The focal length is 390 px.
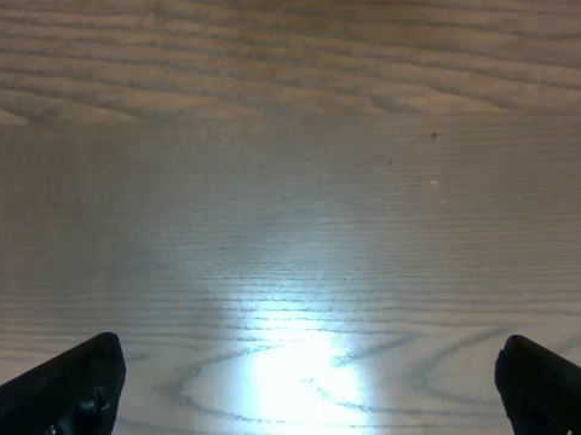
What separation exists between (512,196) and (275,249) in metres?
0.19

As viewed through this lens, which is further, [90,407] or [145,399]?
[145,399]

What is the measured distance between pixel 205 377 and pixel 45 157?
207mm

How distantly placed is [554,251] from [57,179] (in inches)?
15.43

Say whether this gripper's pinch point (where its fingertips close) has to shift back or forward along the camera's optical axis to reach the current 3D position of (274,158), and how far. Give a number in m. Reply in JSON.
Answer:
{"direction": "forward", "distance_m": 0.196}

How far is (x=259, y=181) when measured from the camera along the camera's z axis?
0.965 feet

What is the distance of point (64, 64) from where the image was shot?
27.3cm

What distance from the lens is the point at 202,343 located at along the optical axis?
31.9 cm

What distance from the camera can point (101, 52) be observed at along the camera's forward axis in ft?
0.89

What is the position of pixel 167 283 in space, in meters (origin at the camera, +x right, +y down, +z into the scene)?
(-0.094, 0.051, 0.307)

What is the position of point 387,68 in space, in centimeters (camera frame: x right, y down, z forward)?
(7.1, -10.8, 28.1)

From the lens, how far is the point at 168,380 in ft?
1.06

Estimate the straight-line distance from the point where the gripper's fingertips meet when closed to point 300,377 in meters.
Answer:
0.25

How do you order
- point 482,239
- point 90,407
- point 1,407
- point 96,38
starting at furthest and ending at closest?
point 482,239, point 96,38, point 90,407, point 1,407

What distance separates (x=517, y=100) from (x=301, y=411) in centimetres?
30.6

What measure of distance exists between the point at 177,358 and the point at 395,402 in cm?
19.0

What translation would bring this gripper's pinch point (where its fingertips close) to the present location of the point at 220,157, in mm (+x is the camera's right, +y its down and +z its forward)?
(-54, -77, 194)

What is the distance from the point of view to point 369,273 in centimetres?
31.2

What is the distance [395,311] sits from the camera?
0.32 m

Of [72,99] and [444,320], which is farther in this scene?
[444,320]

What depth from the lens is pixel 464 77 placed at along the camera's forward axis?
284 mm

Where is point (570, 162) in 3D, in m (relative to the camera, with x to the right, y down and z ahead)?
(0.223, -0.044, 0.300)

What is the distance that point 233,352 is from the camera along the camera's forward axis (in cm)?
32.1

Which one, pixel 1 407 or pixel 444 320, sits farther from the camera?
pixel 444 320

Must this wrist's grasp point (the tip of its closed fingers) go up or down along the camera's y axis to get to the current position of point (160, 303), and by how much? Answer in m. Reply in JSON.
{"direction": "down", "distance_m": 0.034}

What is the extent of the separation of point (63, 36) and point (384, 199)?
0.25m

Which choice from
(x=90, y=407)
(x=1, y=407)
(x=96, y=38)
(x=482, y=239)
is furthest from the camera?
(x=482, y=239)
